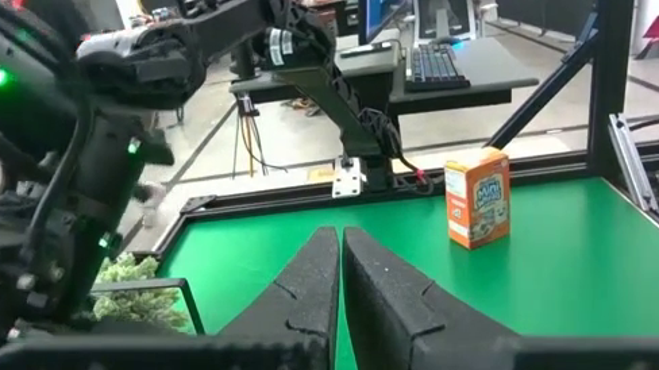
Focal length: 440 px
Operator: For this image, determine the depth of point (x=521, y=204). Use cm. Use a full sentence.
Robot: In this image, the depth of point (x=521, y=204) is roughly 70.2 cm.
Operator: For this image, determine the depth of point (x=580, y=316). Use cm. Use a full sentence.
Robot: In this image, the depth of point (x=580, y=316) is roughly 49.0 cm.
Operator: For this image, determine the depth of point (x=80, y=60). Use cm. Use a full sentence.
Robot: In this image, the depth of point (x=80, y=60) is roughly 24.4 cm.
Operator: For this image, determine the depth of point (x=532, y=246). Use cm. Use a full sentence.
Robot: In this image, the depth of point (x=532, y=246) is roughly 60.7 cm.
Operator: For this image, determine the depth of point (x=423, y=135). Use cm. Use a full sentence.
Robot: In this image, the depth of point (x=423, y=135) is roughly 323.3 cm.
